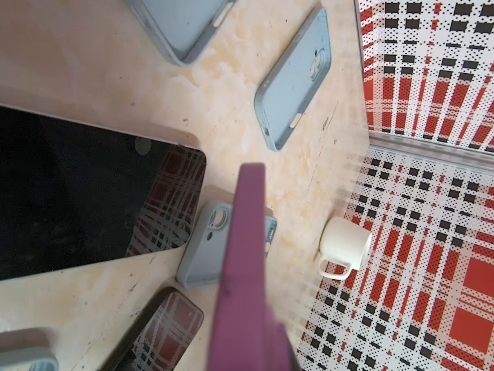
Do we move right or left to line up with the light blue case at pixel [290, 84]? Tell me briefly.
Right, judging by the image.
Looking through the wrist camera, do I go up or down to face the light blue case at pixel [290, 84] head-on? Tell me briefly.
Up.
how far in front of the tool tip is the light blue case at pixel [290, 84], along the approach
Tell me briefly.
About 25.1cm along the axis.
